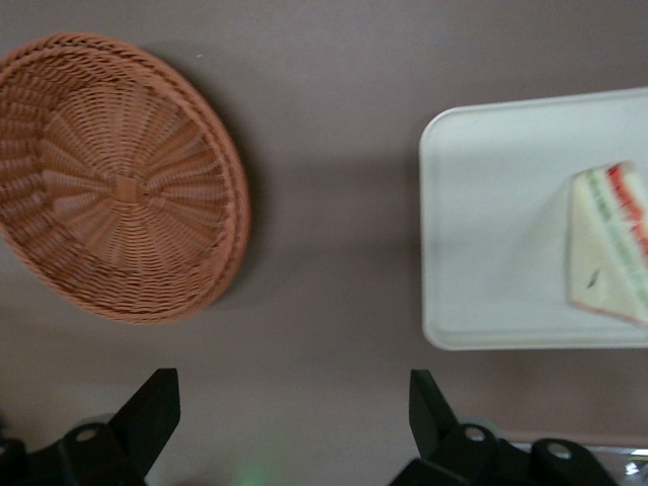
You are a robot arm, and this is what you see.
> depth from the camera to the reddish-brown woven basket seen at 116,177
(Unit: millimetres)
424
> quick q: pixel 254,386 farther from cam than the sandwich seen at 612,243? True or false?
True
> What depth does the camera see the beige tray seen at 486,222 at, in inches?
15.9
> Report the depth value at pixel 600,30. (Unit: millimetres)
331
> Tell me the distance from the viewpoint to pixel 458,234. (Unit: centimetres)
41.2
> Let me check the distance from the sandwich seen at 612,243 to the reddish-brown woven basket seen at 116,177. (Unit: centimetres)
51.7
